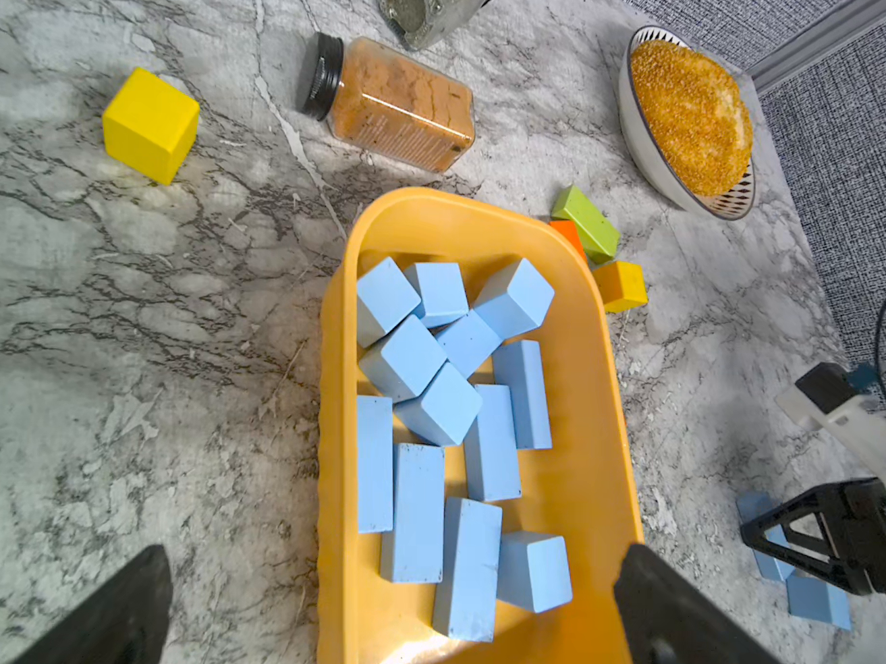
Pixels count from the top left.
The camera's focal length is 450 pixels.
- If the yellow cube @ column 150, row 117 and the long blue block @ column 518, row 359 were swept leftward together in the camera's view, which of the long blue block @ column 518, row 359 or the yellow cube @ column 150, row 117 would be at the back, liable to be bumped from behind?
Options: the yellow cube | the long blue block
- the long blue block
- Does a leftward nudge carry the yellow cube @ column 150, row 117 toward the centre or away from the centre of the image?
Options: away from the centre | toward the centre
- away from the centre
